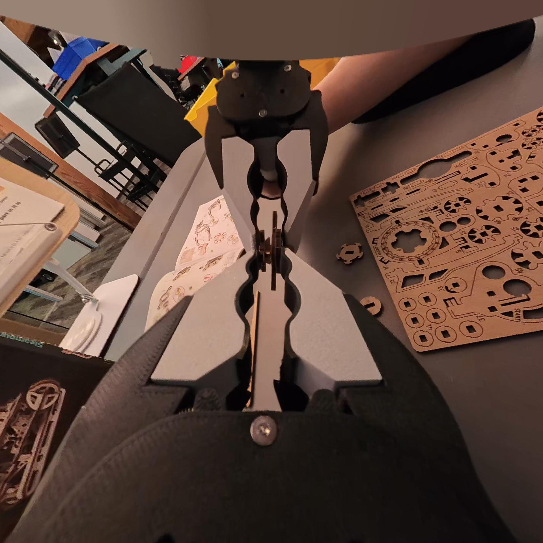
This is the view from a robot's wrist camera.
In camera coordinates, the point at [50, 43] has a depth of 472 cm.
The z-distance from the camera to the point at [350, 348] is 7 cm.
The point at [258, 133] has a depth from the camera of 18 cm.
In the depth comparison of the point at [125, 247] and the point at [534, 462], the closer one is the point at [534, 462].
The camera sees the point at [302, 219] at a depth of 16 cm.
